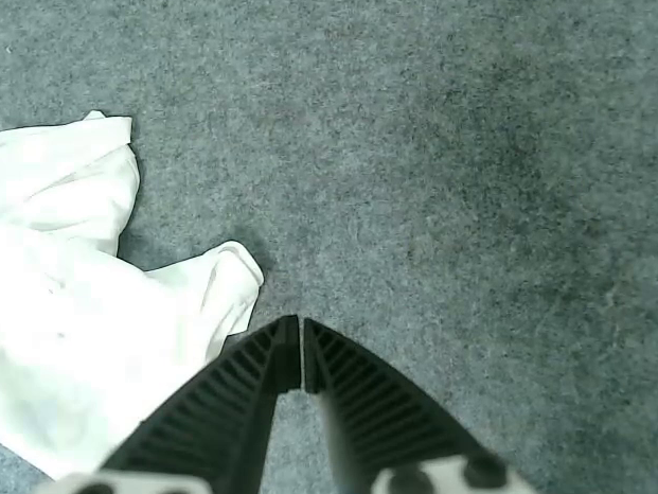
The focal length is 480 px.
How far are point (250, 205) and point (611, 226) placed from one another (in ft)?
0.687

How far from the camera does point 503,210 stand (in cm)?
27.6

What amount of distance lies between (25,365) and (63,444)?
0.195 feet

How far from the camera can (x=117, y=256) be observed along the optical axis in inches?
12.35

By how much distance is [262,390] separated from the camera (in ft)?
0.341

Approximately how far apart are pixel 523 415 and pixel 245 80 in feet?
0.854

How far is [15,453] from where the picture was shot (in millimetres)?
318

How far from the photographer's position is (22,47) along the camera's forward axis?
0.332 meters

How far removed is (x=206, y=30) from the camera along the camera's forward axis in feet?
1.019

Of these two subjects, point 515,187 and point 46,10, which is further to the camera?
point 46,10

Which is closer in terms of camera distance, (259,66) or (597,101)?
(597,101)

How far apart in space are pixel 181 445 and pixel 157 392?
0.222 meters

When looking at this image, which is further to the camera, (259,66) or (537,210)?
(259,66)

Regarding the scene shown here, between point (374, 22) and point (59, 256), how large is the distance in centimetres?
23.7

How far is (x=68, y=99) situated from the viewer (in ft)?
1.063

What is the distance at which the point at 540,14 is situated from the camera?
0.279m

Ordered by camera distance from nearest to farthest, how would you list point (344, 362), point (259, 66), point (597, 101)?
point (344, 362), point (597, 101), point (259, 66)

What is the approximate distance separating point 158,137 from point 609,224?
0.910 feet

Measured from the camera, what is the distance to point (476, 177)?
0.280m

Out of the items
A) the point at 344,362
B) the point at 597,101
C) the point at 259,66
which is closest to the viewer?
the point at 344,362

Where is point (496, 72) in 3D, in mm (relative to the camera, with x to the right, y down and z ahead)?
(98, -102, 281)

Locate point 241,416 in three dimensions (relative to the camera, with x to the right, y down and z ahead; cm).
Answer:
(-1.7, 3.3, 9.4)

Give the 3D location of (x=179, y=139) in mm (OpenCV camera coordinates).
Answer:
(-97, -70, 310)
